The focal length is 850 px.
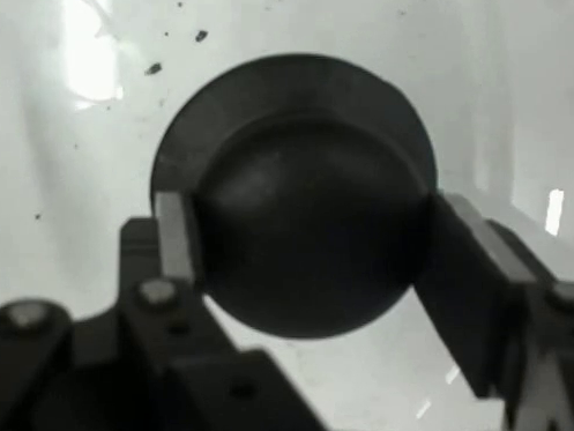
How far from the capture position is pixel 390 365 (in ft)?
1.159

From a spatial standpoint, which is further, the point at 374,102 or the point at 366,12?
the point at 366,12

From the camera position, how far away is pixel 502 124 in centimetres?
32.7

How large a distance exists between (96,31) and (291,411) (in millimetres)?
246

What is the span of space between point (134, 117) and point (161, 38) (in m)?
0.032

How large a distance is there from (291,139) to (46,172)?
0.203m

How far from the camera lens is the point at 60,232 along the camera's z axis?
0.336m

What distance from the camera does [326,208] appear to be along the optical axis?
152mm

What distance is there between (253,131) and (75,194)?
19.5 centimetres

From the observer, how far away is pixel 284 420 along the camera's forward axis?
95 mm

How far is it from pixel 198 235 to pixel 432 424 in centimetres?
23.9

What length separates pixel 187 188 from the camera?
6.47 inches

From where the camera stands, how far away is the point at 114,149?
326 mm

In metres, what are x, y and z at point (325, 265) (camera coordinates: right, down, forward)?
(0.006, 0.009, 0.155)

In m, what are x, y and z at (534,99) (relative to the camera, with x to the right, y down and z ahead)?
(0.088, -0.043, 0.324)

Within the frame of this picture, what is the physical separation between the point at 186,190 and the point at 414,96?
176 mm

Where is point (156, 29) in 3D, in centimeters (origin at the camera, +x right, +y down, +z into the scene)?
(-4.9, -7.0, 31.2)

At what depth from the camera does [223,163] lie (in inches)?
5.96

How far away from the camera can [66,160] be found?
0.327m

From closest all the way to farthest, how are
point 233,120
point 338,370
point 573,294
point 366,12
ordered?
point 573,294, point 233,120, point 366,12, point 338,370

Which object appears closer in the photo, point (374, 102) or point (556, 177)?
point (374, 102)

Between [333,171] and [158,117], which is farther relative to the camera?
[158,117]

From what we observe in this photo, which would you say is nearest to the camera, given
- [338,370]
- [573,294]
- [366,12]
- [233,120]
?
[573,294]
